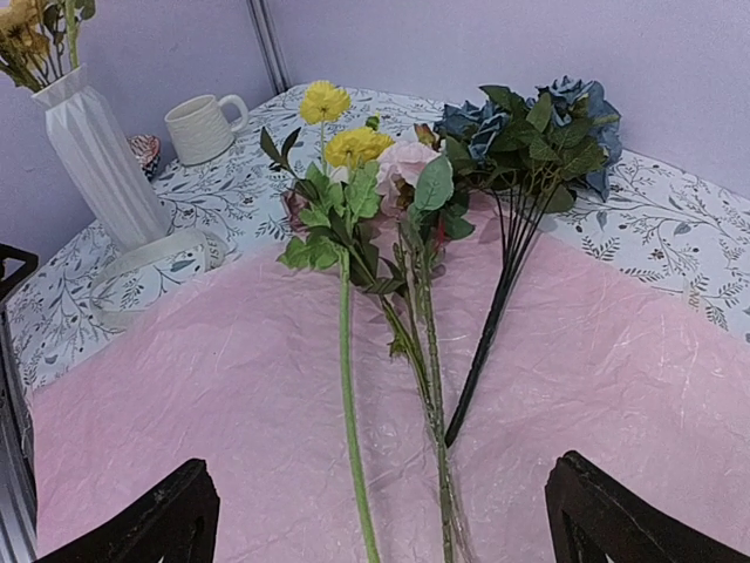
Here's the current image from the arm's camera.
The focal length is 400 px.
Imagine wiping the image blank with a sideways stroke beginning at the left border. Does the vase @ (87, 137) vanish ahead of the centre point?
yes
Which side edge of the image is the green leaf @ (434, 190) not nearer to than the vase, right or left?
left
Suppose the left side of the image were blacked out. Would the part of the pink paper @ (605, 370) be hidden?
no
